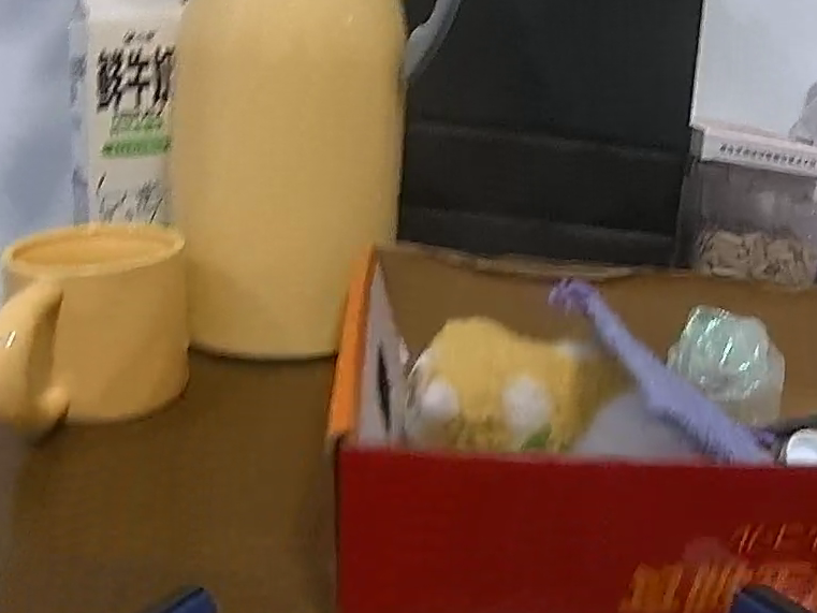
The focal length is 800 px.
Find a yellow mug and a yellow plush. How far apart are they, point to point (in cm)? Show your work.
Yellow mug: pixel (88, 334), depth ≈ 33.4 cm
Yellow plush: pixel (487, 388), depth ≈ 29.0 cm
Offset across the image ≈ 18.1 cm
Depth offset = 33.4 - 29.0 = 4.4 cm
Distance = sqrt(offset across the image^2 + depth offset^2) = sqrt(18.1^2 + 4.4^2) = 18.6 cm
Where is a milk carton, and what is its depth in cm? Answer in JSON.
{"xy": [130, 10], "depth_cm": 45.4}
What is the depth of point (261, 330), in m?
0.430
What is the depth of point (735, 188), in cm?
54.3
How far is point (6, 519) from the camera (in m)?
0.275
